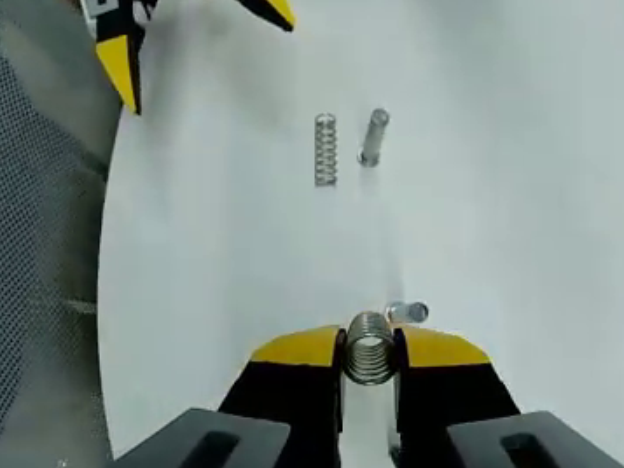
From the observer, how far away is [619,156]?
25.9 cm

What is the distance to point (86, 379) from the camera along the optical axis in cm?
25.3

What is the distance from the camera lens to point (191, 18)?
1.004ft

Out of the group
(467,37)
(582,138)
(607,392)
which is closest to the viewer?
(607,392)

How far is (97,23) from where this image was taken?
167 mm

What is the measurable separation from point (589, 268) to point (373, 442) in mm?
211

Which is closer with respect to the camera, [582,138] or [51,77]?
[51,77]

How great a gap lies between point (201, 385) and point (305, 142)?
7.42 inches

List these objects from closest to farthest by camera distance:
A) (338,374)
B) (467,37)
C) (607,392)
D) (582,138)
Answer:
(338,374)
(607,392)
(582,138)
(467,37)

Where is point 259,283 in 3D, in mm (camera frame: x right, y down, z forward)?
(-35, 33, 244)

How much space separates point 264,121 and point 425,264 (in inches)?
6.26

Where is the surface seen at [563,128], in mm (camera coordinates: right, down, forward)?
(226, -88, 267)

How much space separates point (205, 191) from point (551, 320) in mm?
271

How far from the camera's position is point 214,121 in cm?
27.5

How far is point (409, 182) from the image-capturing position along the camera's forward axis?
258 mm

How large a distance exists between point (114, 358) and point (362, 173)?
0.749ft

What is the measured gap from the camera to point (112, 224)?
0.839 ft

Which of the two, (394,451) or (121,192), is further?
(121,192)

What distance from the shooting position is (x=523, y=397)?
215 millimetres

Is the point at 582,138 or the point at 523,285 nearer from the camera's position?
the point at 523,285

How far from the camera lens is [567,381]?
215 millimetres

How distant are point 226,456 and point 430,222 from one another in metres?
0.22

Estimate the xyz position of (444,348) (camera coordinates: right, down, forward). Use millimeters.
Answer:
(36, 33, 96)
